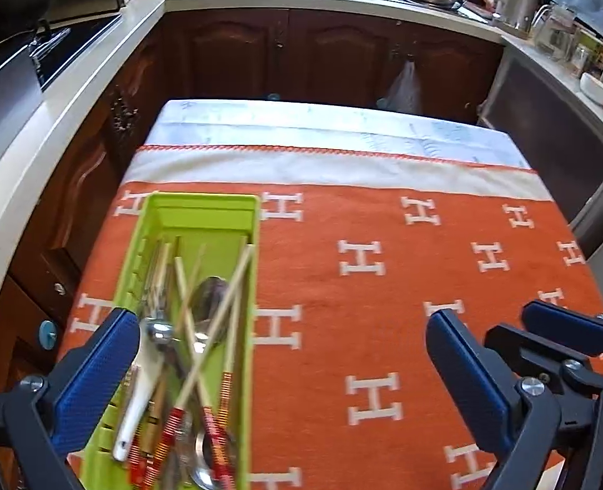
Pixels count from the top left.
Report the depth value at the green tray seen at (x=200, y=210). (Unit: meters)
0.341 m

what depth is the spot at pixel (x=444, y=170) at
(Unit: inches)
18.5 in

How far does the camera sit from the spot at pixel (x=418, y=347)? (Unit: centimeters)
30.2 cm

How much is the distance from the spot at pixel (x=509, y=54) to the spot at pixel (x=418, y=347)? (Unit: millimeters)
1043 mm

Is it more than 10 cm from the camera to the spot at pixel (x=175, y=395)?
yes

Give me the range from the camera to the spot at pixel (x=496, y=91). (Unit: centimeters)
94.5 cm

